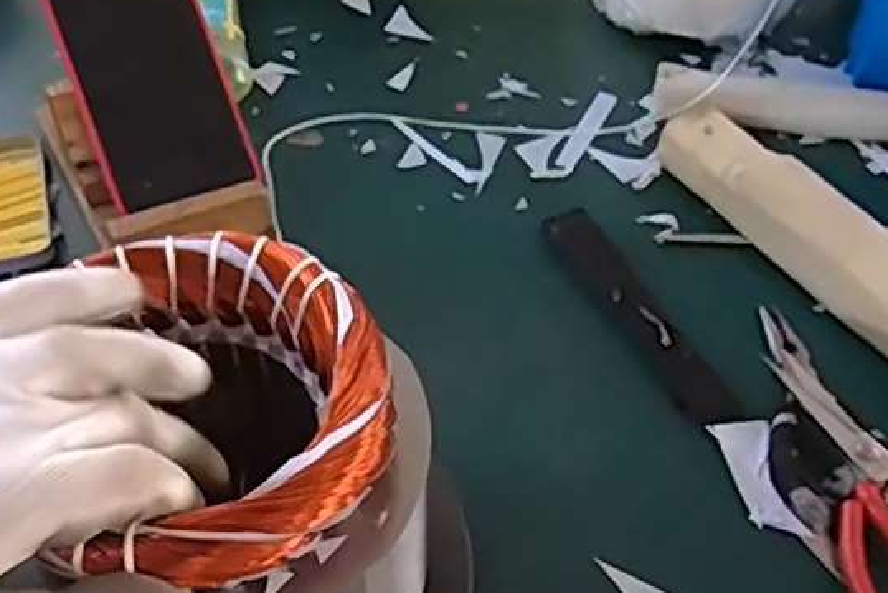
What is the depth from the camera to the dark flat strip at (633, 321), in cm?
47.5
